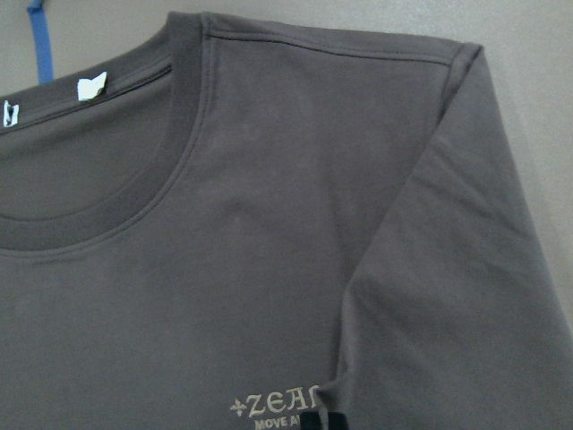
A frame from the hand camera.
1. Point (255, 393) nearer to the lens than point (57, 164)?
yes
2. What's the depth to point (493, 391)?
178 millimetres
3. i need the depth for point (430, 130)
200 millimetres
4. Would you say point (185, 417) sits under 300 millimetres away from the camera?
yes
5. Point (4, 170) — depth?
241 millimetres
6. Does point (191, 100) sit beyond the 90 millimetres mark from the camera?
yes
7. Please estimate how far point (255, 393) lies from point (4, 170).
191 millimetres
